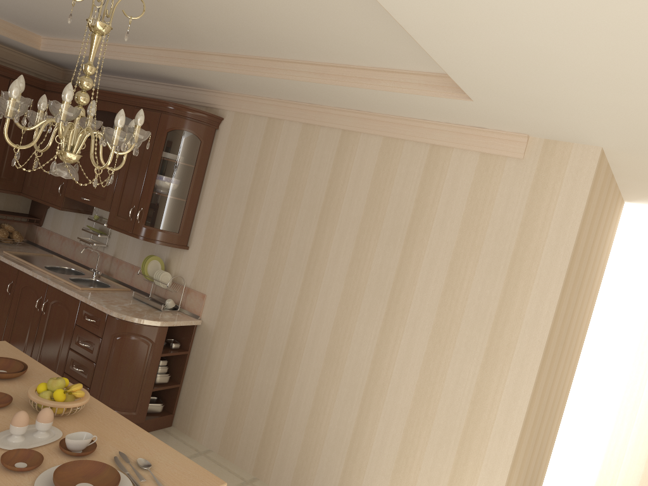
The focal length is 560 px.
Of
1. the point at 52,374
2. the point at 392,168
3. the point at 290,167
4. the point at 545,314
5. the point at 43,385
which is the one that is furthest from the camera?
the point at 290,167

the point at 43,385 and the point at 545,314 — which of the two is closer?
the point at 43,385

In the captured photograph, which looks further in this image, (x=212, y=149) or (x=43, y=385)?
(x=212, y=149)

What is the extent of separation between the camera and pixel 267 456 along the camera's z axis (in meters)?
3.71

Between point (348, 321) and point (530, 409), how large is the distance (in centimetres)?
114

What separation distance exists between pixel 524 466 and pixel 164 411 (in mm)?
2514

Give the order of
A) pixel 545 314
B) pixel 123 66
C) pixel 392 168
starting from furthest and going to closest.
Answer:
pixel 123 66, pixel 392 168, pixel 545 314

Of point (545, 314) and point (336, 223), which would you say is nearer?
point (545, 314)

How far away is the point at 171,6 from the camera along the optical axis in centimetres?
271

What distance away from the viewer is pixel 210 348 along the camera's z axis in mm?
4051

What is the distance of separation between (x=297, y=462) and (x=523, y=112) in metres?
2.50

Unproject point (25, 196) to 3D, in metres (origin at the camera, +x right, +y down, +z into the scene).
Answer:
(-2.60, -0.41, 4.89)

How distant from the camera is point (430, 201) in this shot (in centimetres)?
328

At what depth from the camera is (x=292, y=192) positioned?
379cm

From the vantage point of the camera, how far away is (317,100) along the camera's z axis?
3.55m

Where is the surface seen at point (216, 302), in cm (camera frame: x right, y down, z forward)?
(-78, 43, 406)

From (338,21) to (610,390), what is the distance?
4218 mm

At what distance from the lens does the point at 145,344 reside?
376 centimetres

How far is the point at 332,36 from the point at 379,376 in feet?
6.35

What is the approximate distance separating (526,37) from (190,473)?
188 cm

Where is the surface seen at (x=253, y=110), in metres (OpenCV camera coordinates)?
(-0.50, -0.95, 4.01)

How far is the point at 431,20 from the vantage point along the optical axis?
5.82 ft

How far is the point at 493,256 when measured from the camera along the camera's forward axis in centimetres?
306
